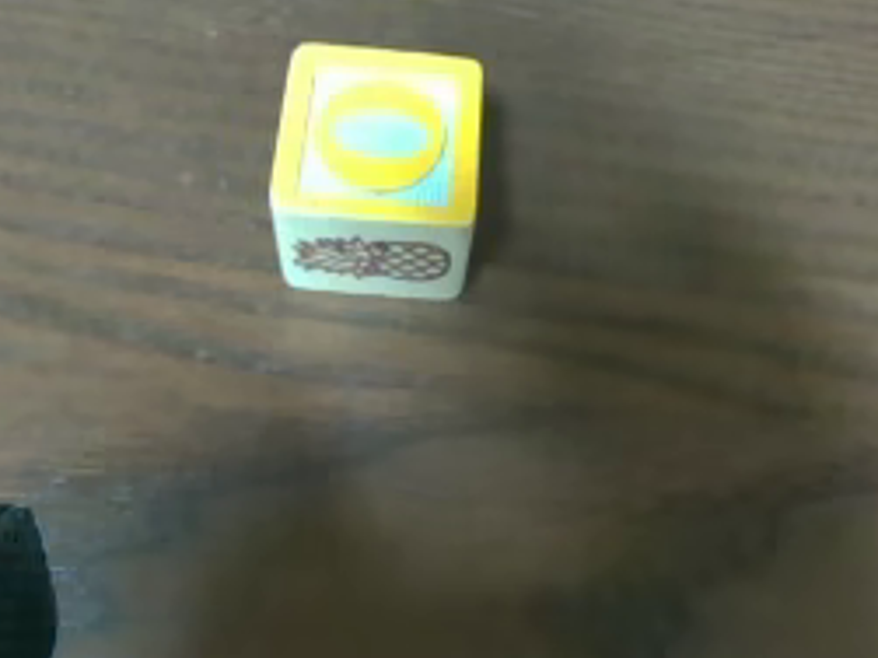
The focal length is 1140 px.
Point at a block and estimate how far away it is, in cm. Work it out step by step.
Position in the image: (379, 152)
Opposite edges: (364, 291), (387, 50)
Size in pixels = √((387 − 364)² + (291 − 50)²) = 242 px
True size ≈ 3.9 cm
Distance from the camera = focal length × true size ÷ size in pixels = 1140 × 3.9 ÷ 242 = 18.4 cm
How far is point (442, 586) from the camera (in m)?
0.171
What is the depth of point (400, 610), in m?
0.169
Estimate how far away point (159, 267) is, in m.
0.188
